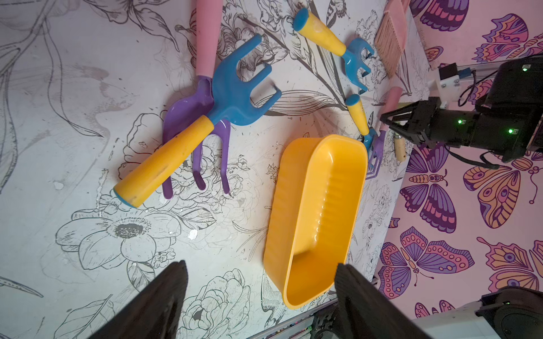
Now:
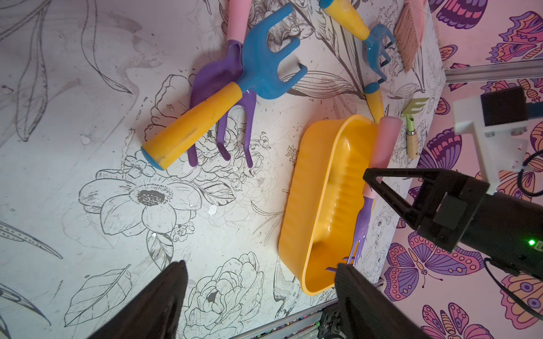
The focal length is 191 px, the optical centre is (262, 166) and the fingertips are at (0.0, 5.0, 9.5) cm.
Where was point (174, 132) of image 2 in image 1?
[145, 172]
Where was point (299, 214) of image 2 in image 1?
[280, 230]
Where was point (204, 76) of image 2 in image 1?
[175, 111]
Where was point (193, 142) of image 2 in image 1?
[167, 176]
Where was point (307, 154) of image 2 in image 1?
[286, 173]
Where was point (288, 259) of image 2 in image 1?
[271, 273]
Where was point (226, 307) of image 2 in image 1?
[213, 322]
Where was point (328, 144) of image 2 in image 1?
[304, 164]
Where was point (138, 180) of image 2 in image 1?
[114, 216]
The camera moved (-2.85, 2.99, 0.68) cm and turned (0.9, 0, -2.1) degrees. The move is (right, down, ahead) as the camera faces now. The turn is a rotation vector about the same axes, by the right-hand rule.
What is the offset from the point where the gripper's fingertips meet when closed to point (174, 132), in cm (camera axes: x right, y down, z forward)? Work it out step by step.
Same point in image 1: (145, 172)
Lens distortion: small, but non-square pixels can throw off triangulation
Depth ≈ 15.9 cm
Right of the camera ≈ -7.4 cm
Down from the camera ≈ -2.6 cm
Offset = (right, down, depth) − fingertips = (-7.4, -2.6, 15.9) − (0.0, 5.0, 9.5) = (-7.4, -7.6, 6.4) cm
Would the fingertips close on that exact spot? no
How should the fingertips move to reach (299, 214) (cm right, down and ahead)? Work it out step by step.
Same point in image 1: (280, 230)
Lens distortion: small
Corrected for the turn = (280, 230) rotated by (-0.9, 0, 2.1) degrees = (278, 234)
Parallax in x = 278 − 299 = -21 px
Pixels from centre = 278 − 262 = 16 px
Depth = (focal length × move right − pixels from centre × move ahead) ÷ parallax = (191 × (-2.85) − 16 × 0.68) ÷ (-21) = (-544.35 − 10.88) ÷ (-21) = -555.23 ÷ (-21) = 26.4 cm
Right of the camera ≈ 5.1 cm
Down from the camera ≈ 6.2 cm
Offset = (right, down, depth) − fingertips = (5.1, 6.2, 26.4) − (0.0, 5.0, 9.5) = (5.1, 1.2, 16.9) cm
Would the fingertips close on that exact spot? no
